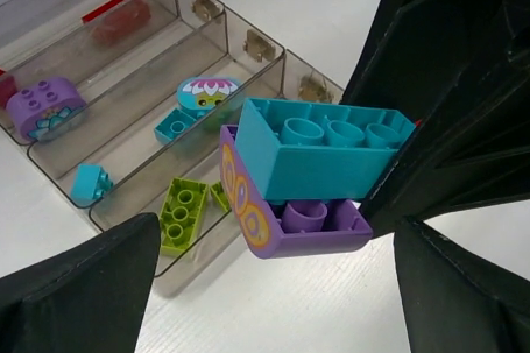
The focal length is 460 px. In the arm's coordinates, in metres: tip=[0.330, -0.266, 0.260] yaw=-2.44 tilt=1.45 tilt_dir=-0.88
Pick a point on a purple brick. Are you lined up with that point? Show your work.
Purple brick: pixel (40, 107)
Going straight down, the gripper lands at: (273, 224)
Offset right in the picture ~ -0.204 m
Offset up in the picture ~ 0.196 m
Picture right, in the arm's axes = (cos(yaw), sin(yaw)) = (cos(-2.44), sin(-2.44)) = (-0.764, -0.645)
Picture up, in the arm's axes = (-sin(yaw), cos(yaw)) = (0.645, -0.764)
Move = offset right * picture right + offset up * picture up = -0.204 * (-0.764, -0.645) + 0.196 * (0.645, -0.764) = (0.282, -0.018) m
New position = tip + move = (0.330, -0.266) + (0.282, -0.018) = (0.612, -0.284) m
Length of the move = sqrt(0.282**2 + (-0.018)**2) = 0.283 m
Lined up (within 0.02 m)? 0.283 >= 0.02, so no
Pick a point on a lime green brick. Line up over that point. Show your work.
Lime green brick: pixel (182, 214)
Going straight down, the gripper lands at: (273, 224)
Offset right in the picture ~ -0.070 m
Offset up in the picture ~ 0.110 m
Picture right, in the arm's axes = (cos(yaw), sin(yaw)) = (cos(-2.44), sin(-2.44)) = (-0.764, -0.645)
Picture up, in the arm's axes = (-sin(yaw), cos(yaw)) = (0.645, -0.764)
Move = offset right * picture right + offset up * picture up = -0.070 * (-0.764, -0.645) + 0.110 * (0.645, -0.764) = (0.124, -0.039) m
New position = tip + move = (0.330, -0.266) + (0.124, -0.039) = (0.454, -0.305) m
Length of the move = sqrt(0.124**2 + (-0.039)**2) = 0.130 m
Lined up before the move (within 0.02 m)? 0.130 >= 0.02, so no
